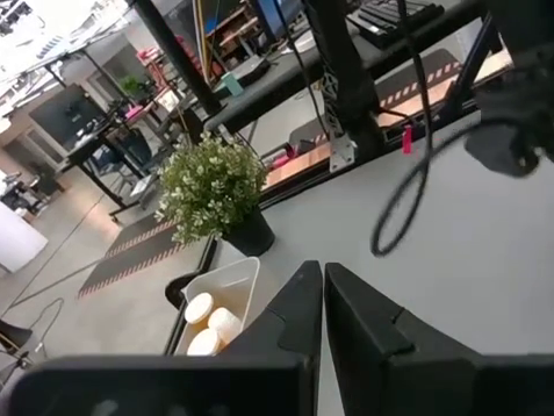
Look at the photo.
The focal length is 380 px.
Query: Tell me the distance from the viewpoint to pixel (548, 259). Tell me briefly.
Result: Close to 34.9 centimeters.
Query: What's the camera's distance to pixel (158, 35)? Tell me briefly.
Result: I'd estimate 87.7 centimeters.
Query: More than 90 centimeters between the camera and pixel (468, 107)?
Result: nope
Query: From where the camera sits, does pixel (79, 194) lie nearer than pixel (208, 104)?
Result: nope
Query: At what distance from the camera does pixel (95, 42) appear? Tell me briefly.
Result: Close to 447.7 centimeters.
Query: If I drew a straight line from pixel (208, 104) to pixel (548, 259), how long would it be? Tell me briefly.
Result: Approximately 84.8 centimeters.
